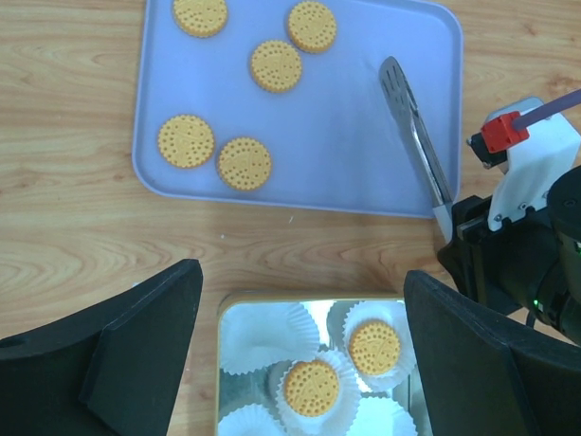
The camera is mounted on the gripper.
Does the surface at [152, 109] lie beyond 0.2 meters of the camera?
yes
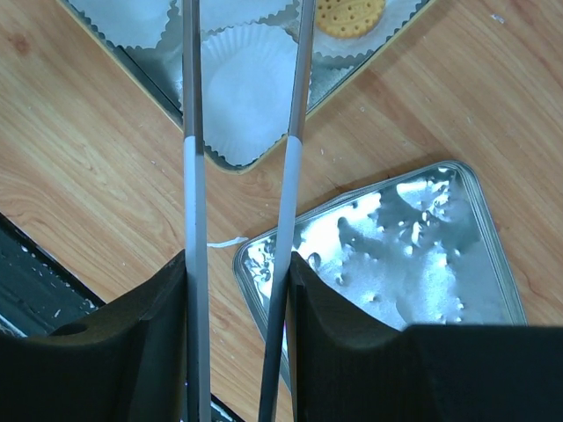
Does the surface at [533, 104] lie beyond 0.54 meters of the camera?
no
